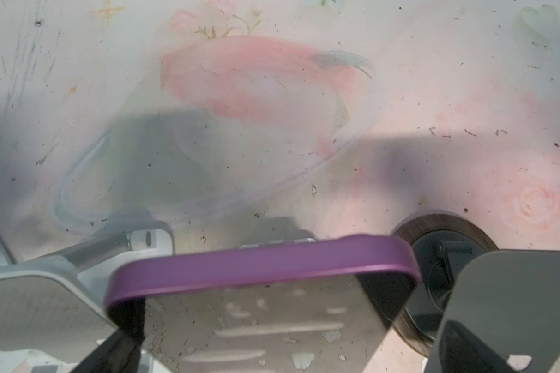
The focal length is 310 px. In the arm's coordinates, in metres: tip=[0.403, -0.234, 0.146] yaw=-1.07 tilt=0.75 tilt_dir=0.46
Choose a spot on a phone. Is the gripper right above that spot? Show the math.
Phone: pixel (263, 262)
Spot straight below the gripper: (289, 326)
Gap right in the picture ≈ -0.007 m
Gap up in the picture ≈ 0.019 m
Picture right, in the arm's axes = (cos(yaw), sin(yaw)) = (cos(-1.07), sin(-1.07)) = (0.480, -0.877)
Picture up, in the arm's axes = (-sin(yaw), cos(yaw)) = (0.877, 0.480)
Move = gap right × picture right + gap up × picture up = -0.007 × (0.480, -0.877) + 0.019 × (0.877, 0.480) = (0.013, 0.015) m
New position = tip + move = (0.403, -0.234) + (0.013, 0.015) = (0.416, -0.219) m
Length of the move = √(0.013² + 0.015²) = 0.01985 m
Lined up (within 0.02 m)? 0.01985 < 0.02, so yes
